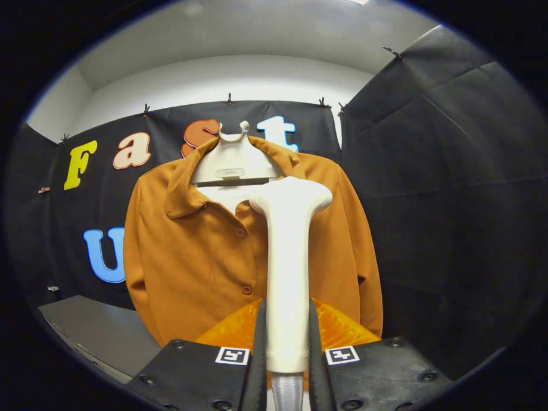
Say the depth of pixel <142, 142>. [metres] Estimated at 0.844 m.
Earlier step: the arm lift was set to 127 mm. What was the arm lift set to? 127 mm
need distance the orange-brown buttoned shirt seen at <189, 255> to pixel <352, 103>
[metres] Around 1.220 m.
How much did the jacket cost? The photo can't tell us what the jacket cost.
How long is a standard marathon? A standard marathon is about 42.2 kilometres long.
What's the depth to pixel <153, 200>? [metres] Roughly 0.310 m from the viewpoint.
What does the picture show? A gripper holds a white T-shaped object in front of an orange-brown buttoned garment on a white hanger, with colorful letters on a black backdrop behind it.
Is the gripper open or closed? Closed around a white object
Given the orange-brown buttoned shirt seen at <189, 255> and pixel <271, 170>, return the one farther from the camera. Pixel <271, 170>.
